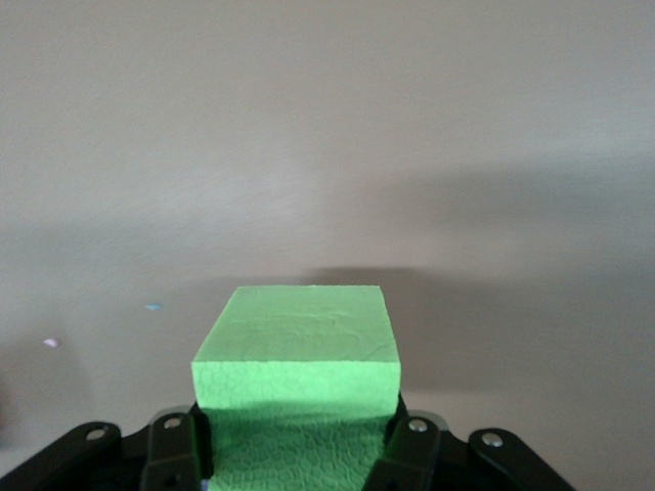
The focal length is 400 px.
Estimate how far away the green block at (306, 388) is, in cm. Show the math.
Real span ≈ 6.1 cm
Endpoints: (195, 388), (399, 388)
Span in pixels = 399 − 195 = 204 px
Depth = focal length × real span / span in pixels = 400 × 6.1 / 204 = 12.0 cm
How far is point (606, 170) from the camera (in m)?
0.195
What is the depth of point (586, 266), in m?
0.201
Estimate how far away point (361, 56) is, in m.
0.202
